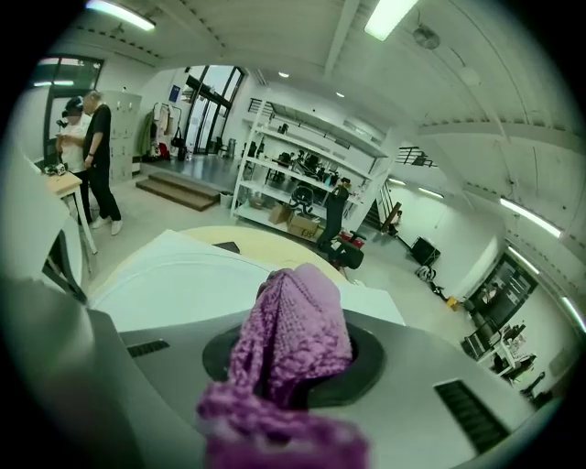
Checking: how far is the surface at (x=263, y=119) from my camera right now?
About 609 cm.

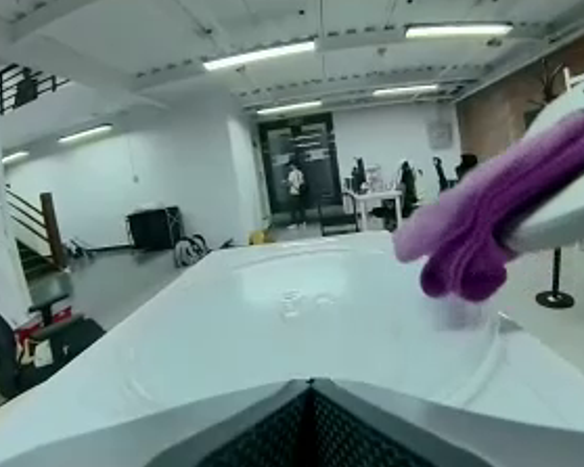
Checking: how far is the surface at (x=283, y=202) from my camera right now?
About 533 cm.

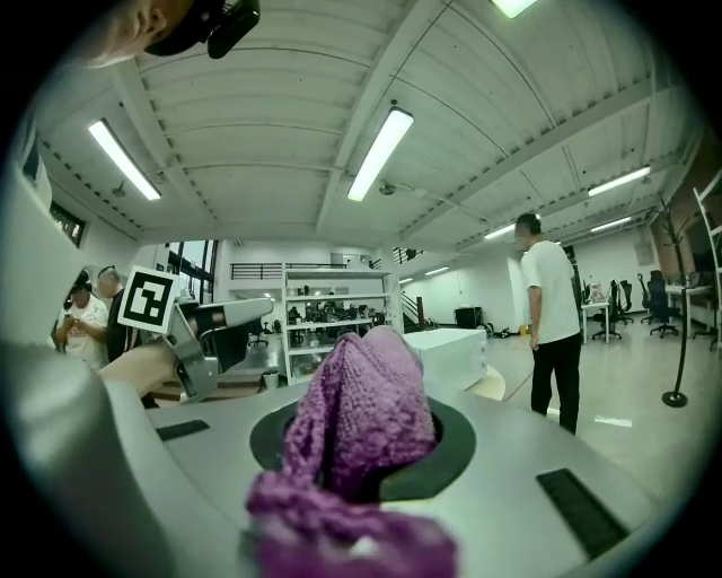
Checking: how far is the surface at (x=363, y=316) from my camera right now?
About 337 cm.

